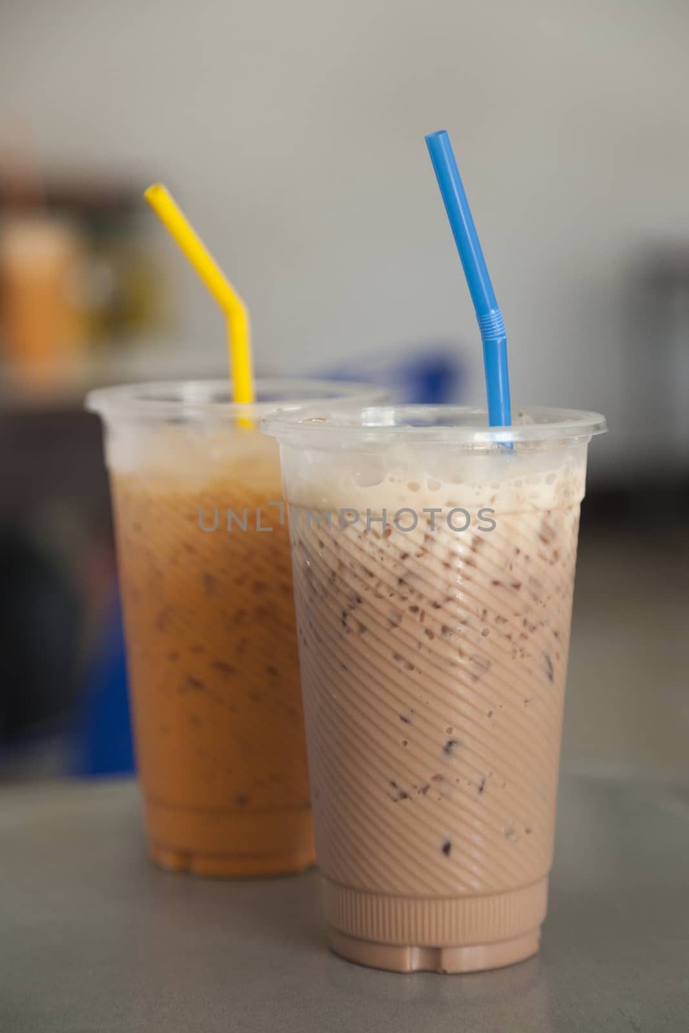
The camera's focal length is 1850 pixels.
**Question:** the yellow straw near (214, 286), width
[millimeters]
**Answer:** 7mm

**Question:** Tell me how long the plastic cup near (433, 671) is, end to end. [millimeters]
**Answer:** 151mm

**Question:** Length of the orange-brown beverage near (208, 626) in millimeters?
**Answer:** 155mm

